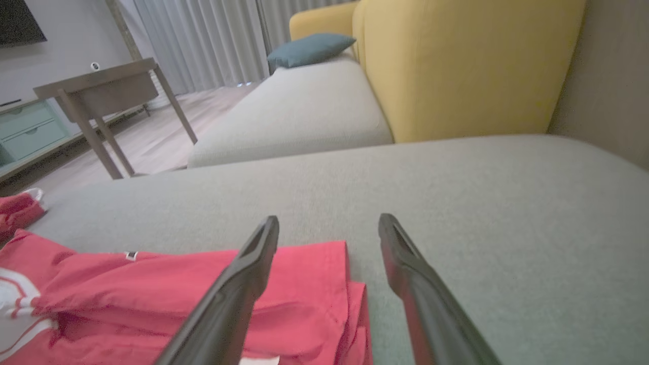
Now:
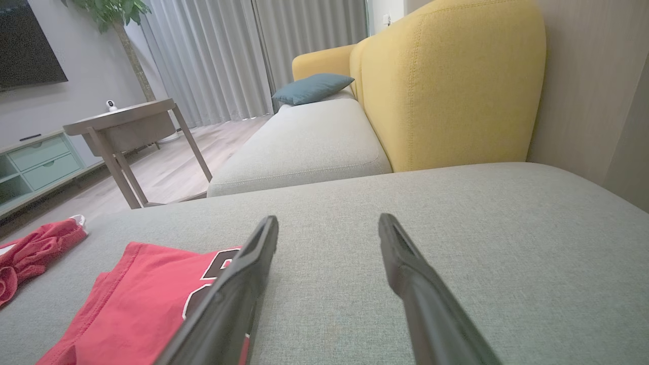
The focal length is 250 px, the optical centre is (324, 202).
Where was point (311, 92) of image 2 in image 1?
[308, 53]
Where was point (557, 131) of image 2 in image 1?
[588, 100]
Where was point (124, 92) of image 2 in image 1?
[109, 53]
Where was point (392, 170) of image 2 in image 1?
[393, 140]
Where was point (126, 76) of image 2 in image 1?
[111, 36]
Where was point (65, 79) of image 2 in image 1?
[43, 38]
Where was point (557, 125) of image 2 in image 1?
[589, 93]
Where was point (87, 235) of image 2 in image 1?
[45, 211]
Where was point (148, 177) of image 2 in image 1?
[137, 146]
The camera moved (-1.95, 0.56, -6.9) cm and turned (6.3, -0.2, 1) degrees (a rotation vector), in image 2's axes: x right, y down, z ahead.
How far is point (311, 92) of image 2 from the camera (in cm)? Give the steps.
Same point in image 1: (308, 53)
Lens distortion: small
Corrected for the turn = (308, 53) rotated by (-6.3, 0.2, -1) degrees = (308, 88)
Disparity in y = 88 − 92 = -4 px, too small to triangulate
Depth ≈ 166.6 cm
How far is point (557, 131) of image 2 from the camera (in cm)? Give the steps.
Same point in image 1: (588, 100)
Lens distortion: too large to triangulate
Depth ≈ 51.2 cm
